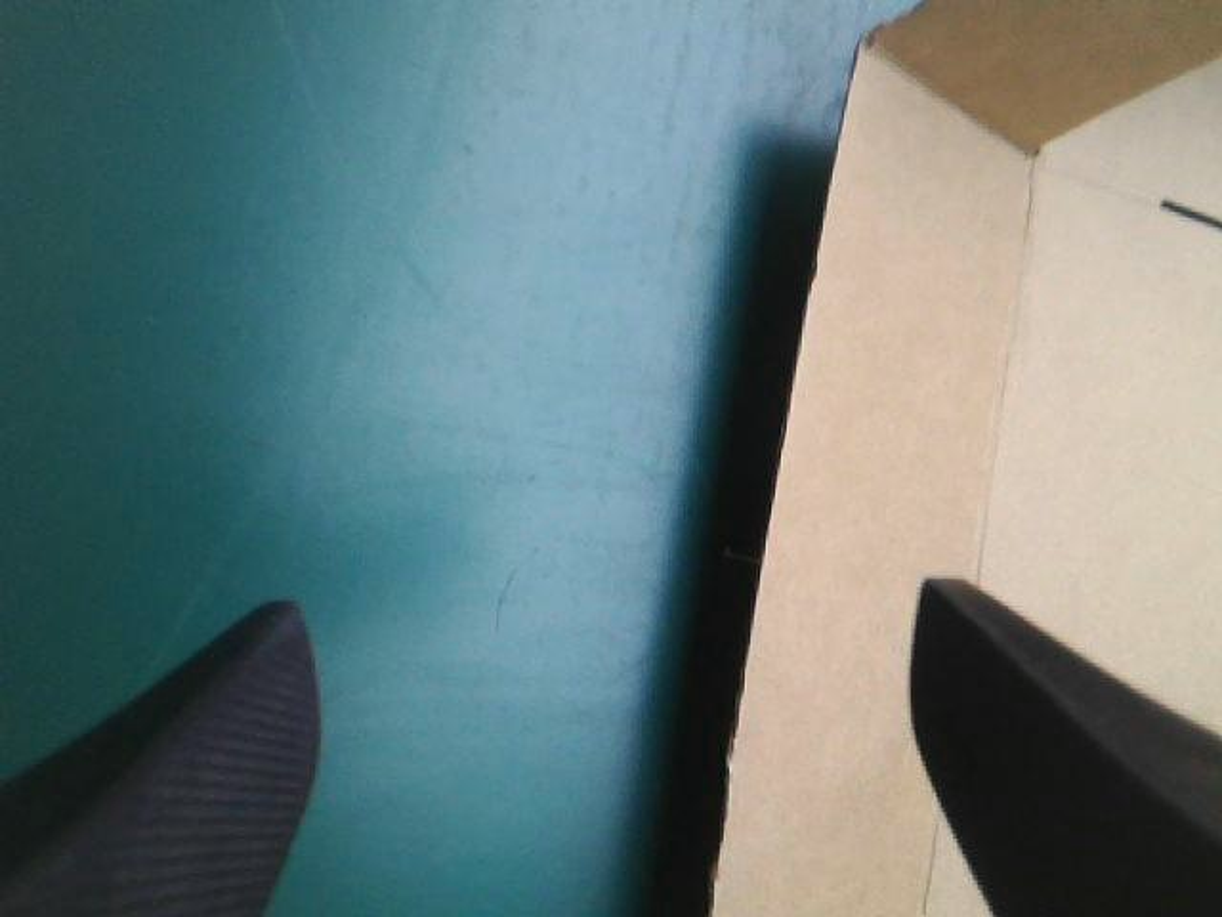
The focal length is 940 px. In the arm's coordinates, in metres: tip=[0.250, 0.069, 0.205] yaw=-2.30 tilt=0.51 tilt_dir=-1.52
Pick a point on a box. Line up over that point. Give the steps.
Box: at (1007, 409)
Spot straight below the gripper: (412, 530)
Gap right in the picture ≈ 0.195 m
Gap up in the picture ≈ 0.027 m
Picture right, in the arm's axes = (cos(yaw), sin(yaw)) = (cos(-2.30), sin(-2.30)) = (-0.666, -0.746)
Picture up, in the arm's axes = (-sin(yaw), cos(yaw)) = (0.746, -0.666)
Move = gap right × picture right + gap up × picture up = 0.195 × (-0.666, -0.746) + 0.027 × (0.746, -0.666) = (-0.110, -0.163) m
New position = tip + move = (0.250, 0.069) + (-0.110, -0.163) = (0.140, -0.094) m
Length of the move = √((-0.110)² + (-0.163)²) = 0.197 m
Lined up before the move (within 0.02 m)? 0.197 ≥ 0.02, so no
